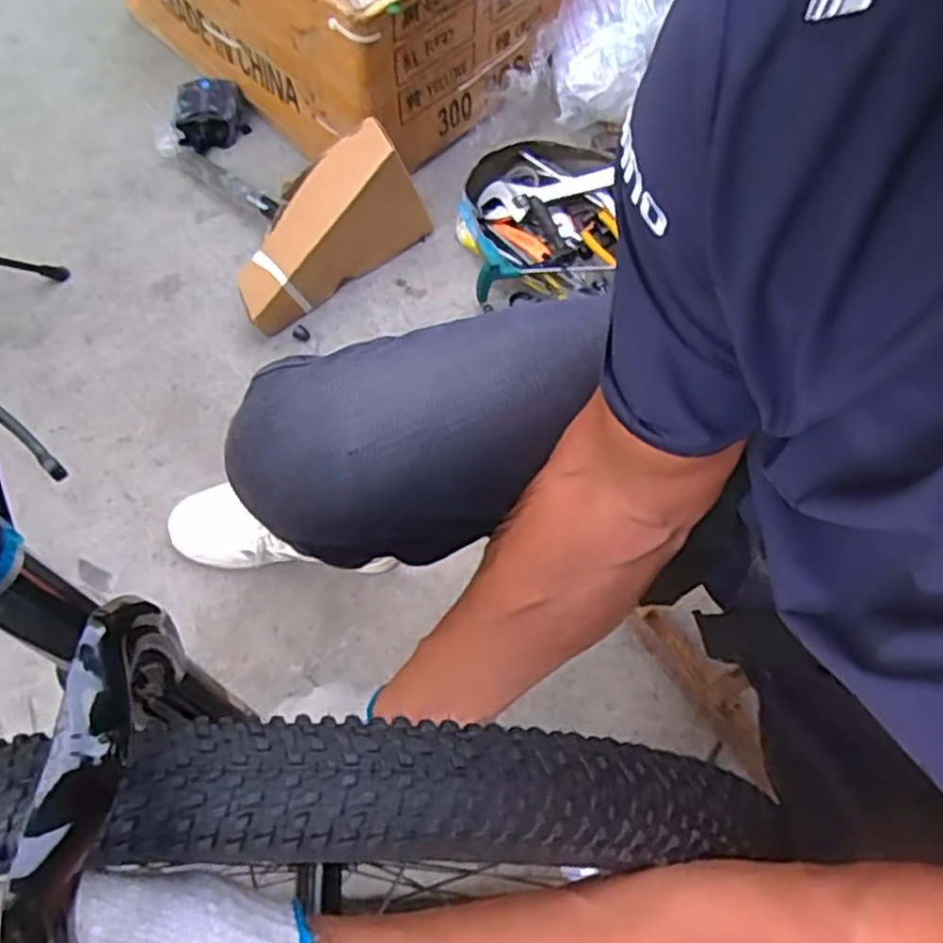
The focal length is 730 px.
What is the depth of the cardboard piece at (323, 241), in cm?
98.7
